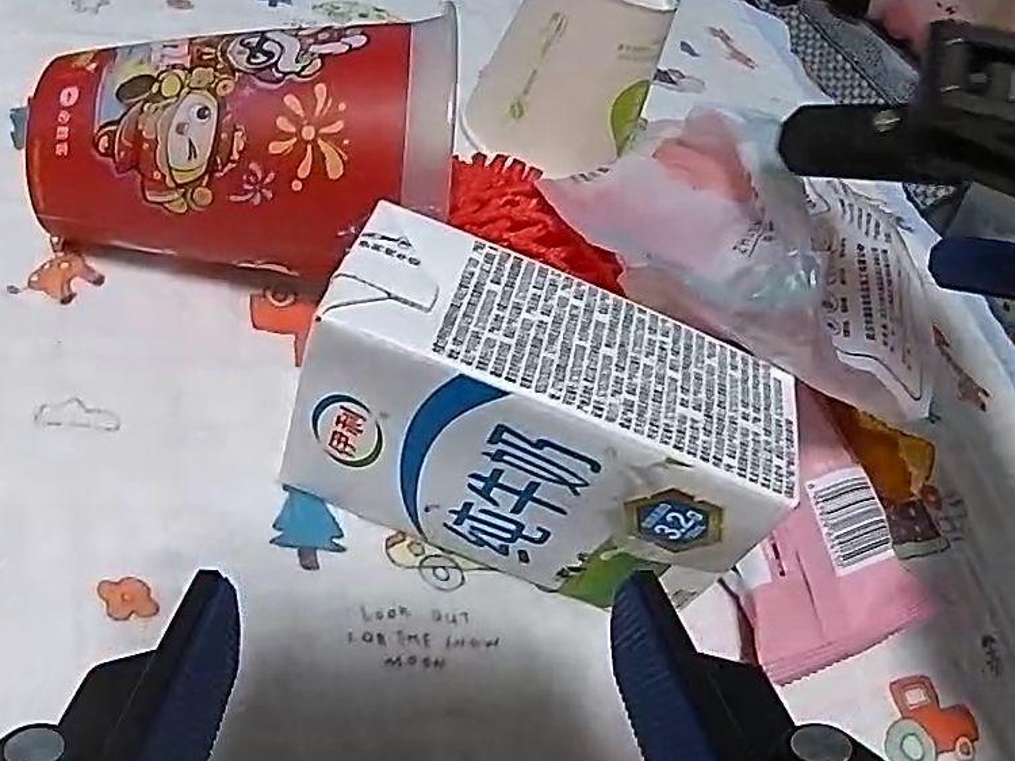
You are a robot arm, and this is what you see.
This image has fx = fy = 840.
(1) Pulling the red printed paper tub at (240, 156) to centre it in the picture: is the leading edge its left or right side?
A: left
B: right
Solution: B
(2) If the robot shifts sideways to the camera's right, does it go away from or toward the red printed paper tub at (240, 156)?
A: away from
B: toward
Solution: A
